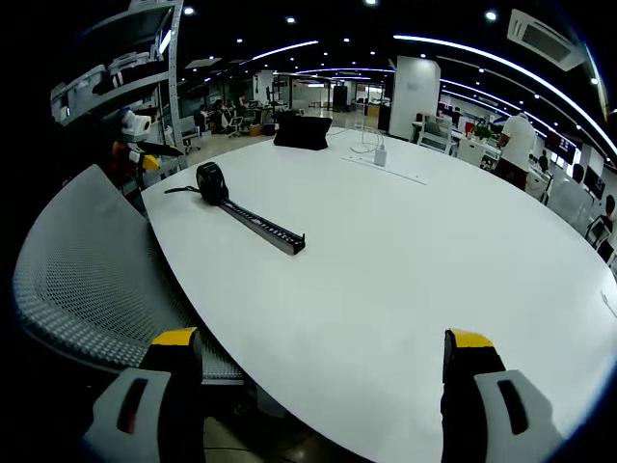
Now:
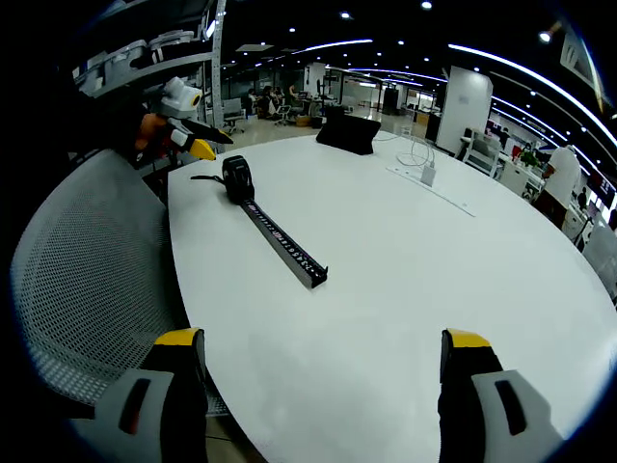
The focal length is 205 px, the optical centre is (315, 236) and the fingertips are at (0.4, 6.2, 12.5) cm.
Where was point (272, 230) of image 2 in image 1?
[250, 218]
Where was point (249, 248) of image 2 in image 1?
[233, 236]
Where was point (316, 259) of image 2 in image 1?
[293, 232]
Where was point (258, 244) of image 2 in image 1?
[240, 232]
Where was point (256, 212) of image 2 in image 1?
[234, 208]
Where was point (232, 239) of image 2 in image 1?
[217, 233]
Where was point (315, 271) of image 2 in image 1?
[294, 240]
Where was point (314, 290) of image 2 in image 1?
[296, 256]
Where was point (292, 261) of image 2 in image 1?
[273, 238]
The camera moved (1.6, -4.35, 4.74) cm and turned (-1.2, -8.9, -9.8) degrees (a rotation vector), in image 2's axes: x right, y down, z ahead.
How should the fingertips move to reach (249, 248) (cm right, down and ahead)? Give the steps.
Match in image 1: (233, 236)
Lens distortion: small
Without the rotation = (233, 236) rotated by (1.2, 8.9, 9.8) degrees = (269, 221)
Disparity in y = 221 - 248 = -27 px
Pixels from centre = 221 - 236 = -15 px
Depth = (focal length × move down - pixels from centre × move ahead) / disparity = (205 × (-4.35) - (-15) × 4.74) / (-27) = (-891.75 - (-71.1)) / (-27) = -820.65 / (-27) = 30.4 cm
Right of the camera ≈ -10.3 cm
Down from the camera ≈ 1.9 cm
From the fingertips = (right, down, depth) - fingertips = (-10.3, 1.9, 30.4) - (0.4, 6.2, 12.5) = (-10.7, -4.3, 17.9) cm
Is that point where the fingertips would close? no
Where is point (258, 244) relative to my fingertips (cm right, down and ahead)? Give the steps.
Match in image 1: (240, 232)
Lens distortion: small
Without the rotation = (240, 232) rotated by (1.2, 8.9, 9.8) degrees = (276, 218)
Disparity in y = 218 - 244 = -26 px
Pixels from centre = 218 - 236 = -18 px
Depth = (focal length × move down - pixels from centre × move ahead) / disparity = (205 × (-4.35) - (-18) × 4.74) / (-26) = (-891.75 - (-85.32)) / (-26) = -806.43 / (-26) = 31.0 cm
Right of the camera ≈ -8.9 cm
Down from the camera ≈ 1.3 cm
From the fingertips = (right, down, depth) - fingertips = (-8.9, 1.3, 31.0) - (0.4, 6.2, 12.5) = (-9.3, -4.9, 18.5) cm
Is that point where the fingertips would close? no
